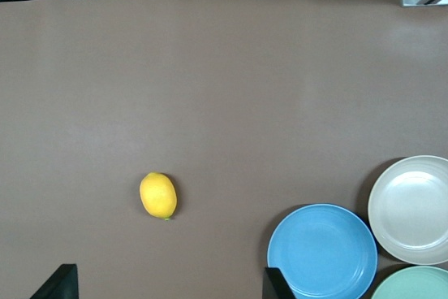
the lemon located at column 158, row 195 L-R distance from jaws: left: 4.7 cm
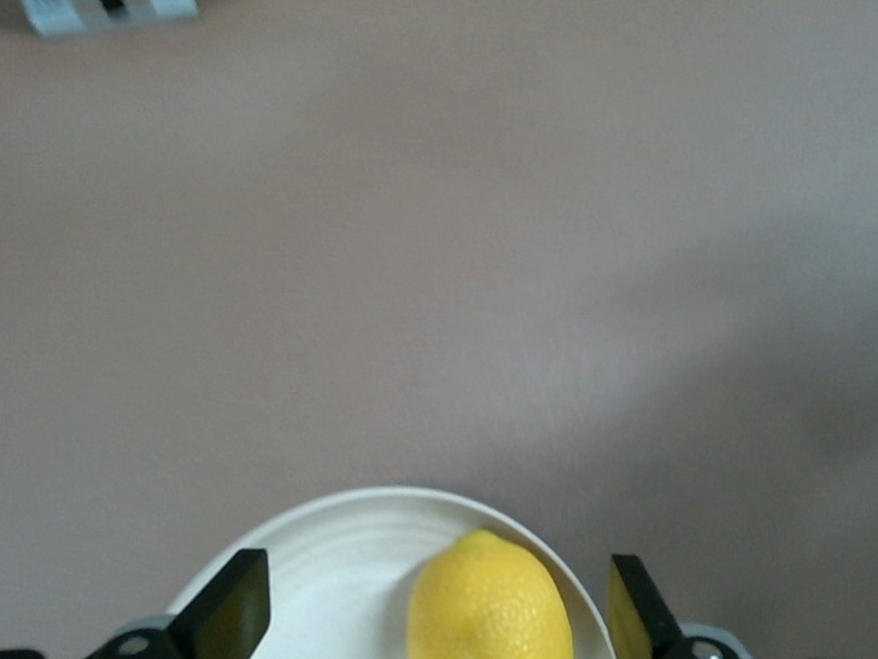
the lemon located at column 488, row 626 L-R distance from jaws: right: 1.5 cm
